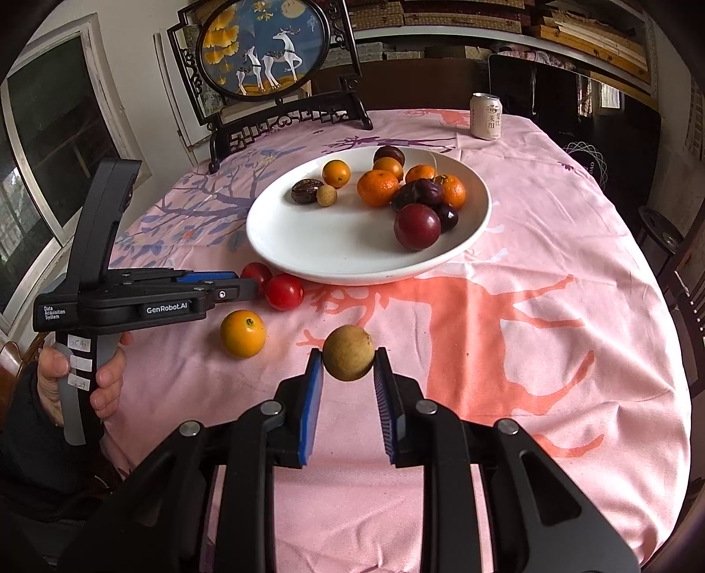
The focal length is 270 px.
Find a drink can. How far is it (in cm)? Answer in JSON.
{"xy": [485, 108], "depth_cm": 37.0}
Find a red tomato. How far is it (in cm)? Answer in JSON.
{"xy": [285, 289], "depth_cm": 20.8}
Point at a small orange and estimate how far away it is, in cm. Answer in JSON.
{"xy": [378, 186], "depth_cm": 26.6}
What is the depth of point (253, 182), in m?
0.42
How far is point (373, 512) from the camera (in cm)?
10.7
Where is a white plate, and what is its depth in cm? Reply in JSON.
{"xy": [346, 243], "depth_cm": 25.6}
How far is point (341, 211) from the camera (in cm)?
29.5
